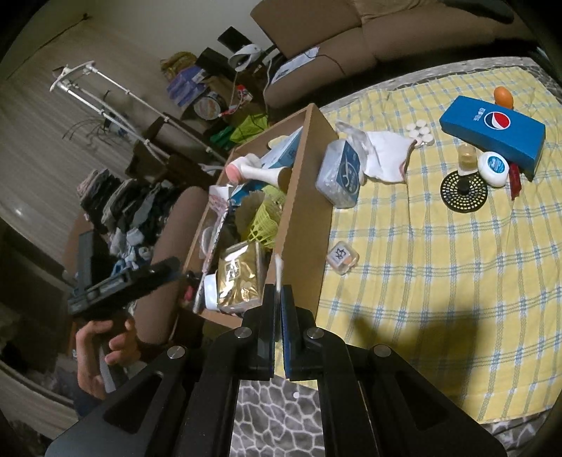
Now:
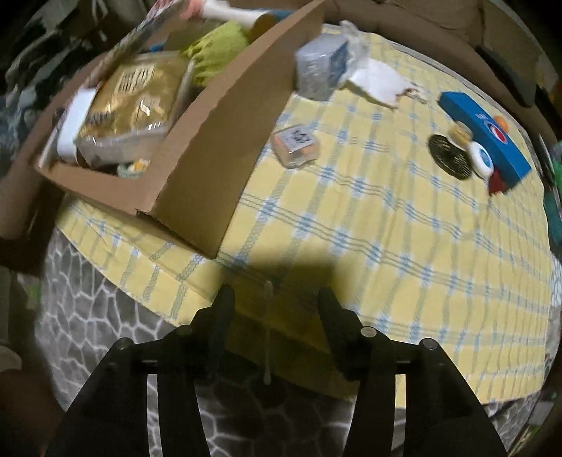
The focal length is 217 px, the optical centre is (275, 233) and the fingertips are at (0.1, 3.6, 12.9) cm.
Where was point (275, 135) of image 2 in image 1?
[327, 256]
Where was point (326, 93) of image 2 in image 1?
[352, 200]
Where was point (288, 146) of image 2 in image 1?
[335, 263]
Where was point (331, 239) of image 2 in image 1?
[373, 315]
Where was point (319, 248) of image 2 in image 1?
[366, 323]
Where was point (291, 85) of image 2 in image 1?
[329, 203]
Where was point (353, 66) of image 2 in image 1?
[363, 156]
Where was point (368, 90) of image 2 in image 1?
[381, 174]
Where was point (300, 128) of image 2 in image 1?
[340, 246]
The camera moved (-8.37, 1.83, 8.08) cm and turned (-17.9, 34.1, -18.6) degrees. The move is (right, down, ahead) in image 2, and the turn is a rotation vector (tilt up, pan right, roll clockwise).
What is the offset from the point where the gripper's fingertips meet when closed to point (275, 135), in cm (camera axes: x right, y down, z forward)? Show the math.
Match in image 1: (327, 256)
Lens distortion: small
Corrected for the turn = (327, 256) rotated by (17.9, -34.1, 18.6) degrees = (195, 180)
Shift in x = 195 - 275 = -80 px
Pixels from centre = 195 - 275 = -80 px
Depth = (focal length * move right - pixels from centre * move ahead) / shift = (217 * (-8.37) - (-80) * 8.08) / (-80) = (-1816.29 - (-646.4)) / (-80) = -1169.89 / (-80) = 14.6 cm
Right of the camera ≈ 0.0 cm
Down from the camera ≈ -7.1 cm
Offset = (right, down, depth) - fingertips = (0.0, -7.1, 14.6) - (0.1, 3.6, 12.9) = (-0.1, -10.7, 1.7) cm
Would closing now pinch that exact spot? no
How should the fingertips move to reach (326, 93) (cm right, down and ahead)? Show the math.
Match in image 1: (352, 200)
Lens distortion: noticeable, but triangulation still works here
Corrected for the turn = (352, 200) rotated by (17.9, -34.1, 18.6) degrees = (240, 134)
Shift in x = 240 - 326 = -86 px
Pixels from centre = 240 - 275 = -35 px
Depth = (focal length * move right - pixels from centre * move ahead) / shift = (217 * (-8.37) - (-35) * 8.08) / (-86) = (-1816.29 - (-282.8)) / (-86) = -1533.49 / (-86) = 17.8 cm
Right of the camera ≈ 5.0 cm
Down from the camera ≈ -13.8 cm
Offset = (right, down, depth) - fingertips = (5.0, -13.8, 17.8) - (0.1, 3.6, 12.9) = (4.9, -17.4, 4.9) cm
Would closing now pinch that exact spot? no
